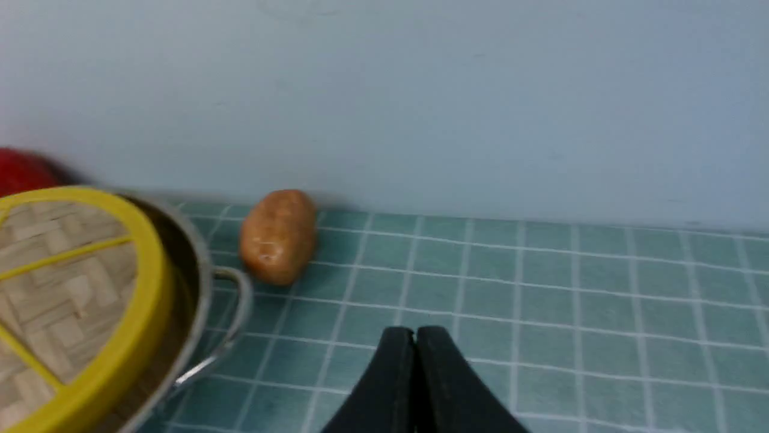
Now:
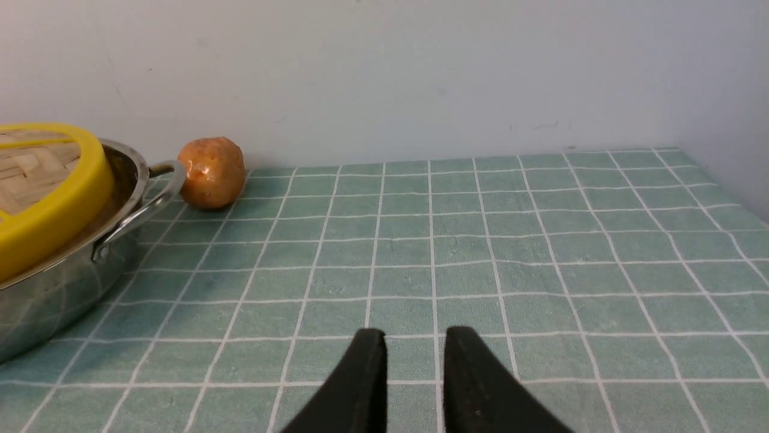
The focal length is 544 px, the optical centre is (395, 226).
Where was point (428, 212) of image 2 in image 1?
[513, 317]
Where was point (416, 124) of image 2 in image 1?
[508, 188]
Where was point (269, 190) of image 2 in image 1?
[339, 251]
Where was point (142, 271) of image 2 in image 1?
hidden
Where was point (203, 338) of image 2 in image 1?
out of view
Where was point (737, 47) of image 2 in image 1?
out of view
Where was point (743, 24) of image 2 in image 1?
out of view
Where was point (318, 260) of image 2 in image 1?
hidden
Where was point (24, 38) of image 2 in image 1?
[70, 71]
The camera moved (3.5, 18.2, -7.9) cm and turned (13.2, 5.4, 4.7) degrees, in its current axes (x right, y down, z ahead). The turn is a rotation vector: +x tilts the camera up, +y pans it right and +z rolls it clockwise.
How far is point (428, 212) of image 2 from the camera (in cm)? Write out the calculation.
In image 1: (513, 317)
Lens distortion: small
Without the rotation = (513, 317) rotated by (-13.2, -5.4, -4.7) degrees = (479, 442)
Disparity in y = 442 - 212 = 230 px
Pixels from centre = 442 - 226 = 216 px
Depth = (focal length * move down - pixels from centre * move ahead) / disparity = (544 * 18.2 - 216 * (-7.9)) / 230 = (9900.8 - (-1706.4)) / 230 = 11607.2 / 230 = 50.5 cm
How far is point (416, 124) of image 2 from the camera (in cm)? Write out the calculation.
In image 1: (508, 188)
Lens distortion: small
Without the rotation = (508, 188) rotated by (-13.2, -5.4, -4.7) degrees = (458, 307)
Disparity in y = 307 - 124 = 183 px
Pixels from centre = 307 - 226 = 81 px
Depth = (focal length * move down - pixels from centre * move ahead) / disparity = (544 * 18.2 - 81 * (-7.9)) / 183 = (9900.8 - (-639.9)) / 183 = 10540.7 / 183 = 57.6 cm
